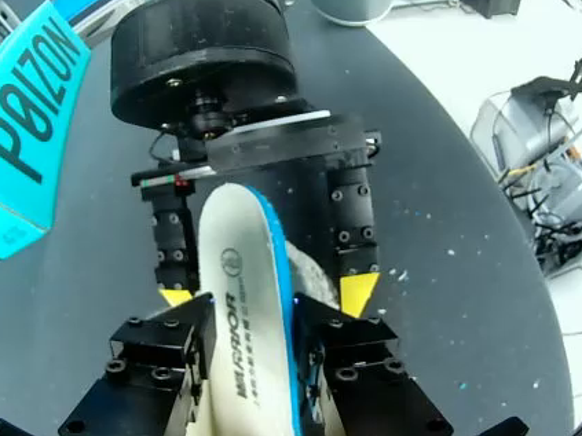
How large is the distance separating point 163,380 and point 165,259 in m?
0.097

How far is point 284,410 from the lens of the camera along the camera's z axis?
96mm

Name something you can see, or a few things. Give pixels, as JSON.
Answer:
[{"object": "partly-out insole", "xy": [242, 295]}]

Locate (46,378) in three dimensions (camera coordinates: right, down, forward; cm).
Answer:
(-23.0, 17.0, 17.6)

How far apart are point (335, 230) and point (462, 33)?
5.919 ft

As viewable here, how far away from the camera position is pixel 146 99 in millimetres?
82

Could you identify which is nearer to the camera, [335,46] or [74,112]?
[335,46]

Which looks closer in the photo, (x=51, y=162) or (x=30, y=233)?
(x=30, y=233)

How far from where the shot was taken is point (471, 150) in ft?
0.636

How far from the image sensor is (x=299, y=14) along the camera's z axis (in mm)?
299

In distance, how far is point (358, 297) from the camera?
0.139 metres

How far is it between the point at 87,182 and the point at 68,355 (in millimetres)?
184

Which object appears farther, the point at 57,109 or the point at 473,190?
the point at 57,109

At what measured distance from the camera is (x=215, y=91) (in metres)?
0.089

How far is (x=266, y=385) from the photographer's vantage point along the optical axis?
102 millimetres

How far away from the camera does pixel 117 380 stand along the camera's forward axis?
0.197 ft

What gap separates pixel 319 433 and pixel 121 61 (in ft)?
0.689

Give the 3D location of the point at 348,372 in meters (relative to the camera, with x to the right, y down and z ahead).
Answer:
(0.017, 0.043, 0.073)
